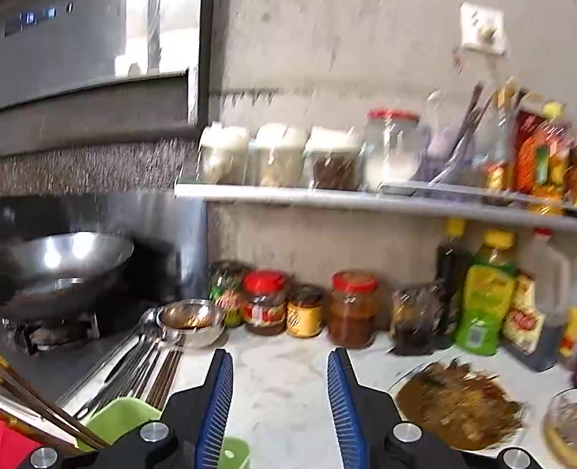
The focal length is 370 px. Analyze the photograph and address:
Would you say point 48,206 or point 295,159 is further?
point 48,206

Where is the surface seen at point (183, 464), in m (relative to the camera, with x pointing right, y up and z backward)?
(-0.022, -0.048, -0.066)

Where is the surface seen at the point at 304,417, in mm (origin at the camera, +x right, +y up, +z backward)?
(24, -258, -482)

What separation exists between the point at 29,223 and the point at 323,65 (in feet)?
2.66

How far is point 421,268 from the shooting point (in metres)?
0.69

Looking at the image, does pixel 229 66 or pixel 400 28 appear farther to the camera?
pixel 229 66

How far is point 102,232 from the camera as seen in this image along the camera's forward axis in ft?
2.57

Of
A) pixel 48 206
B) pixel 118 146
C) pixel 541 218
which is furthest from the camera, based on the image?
pixel 48 206

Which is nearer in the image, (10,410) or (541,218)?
(10,410)

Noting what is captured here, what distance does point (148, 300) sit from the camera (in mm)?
795

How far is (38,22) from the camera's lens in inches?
24.22

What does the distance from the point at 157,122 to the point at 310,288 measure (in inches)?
17.33

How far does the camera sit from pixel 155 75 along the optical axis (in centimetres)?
62.4

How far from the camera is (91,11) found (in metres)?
0.60

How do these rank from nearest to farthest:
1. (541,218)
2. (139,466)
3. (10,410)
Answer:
1. (139,466)
2. (10,410)
3. (541,218)

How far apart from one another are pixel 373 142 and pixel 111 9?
1.907ft

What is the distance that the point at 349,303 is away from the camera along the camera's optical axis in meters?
0.65

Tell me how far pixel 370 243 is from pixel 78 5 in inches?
31.47

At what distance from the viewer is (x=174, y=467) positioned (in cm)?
6.5

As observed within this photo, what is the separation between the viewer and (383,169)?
22.19 inches

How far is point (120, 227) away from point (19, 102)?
16.45 inches

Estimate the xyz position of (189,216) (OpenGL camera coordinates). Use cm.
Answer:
(-20.1, 3.9, -73.9)

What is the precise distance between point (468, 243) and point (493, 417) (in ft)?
1.07
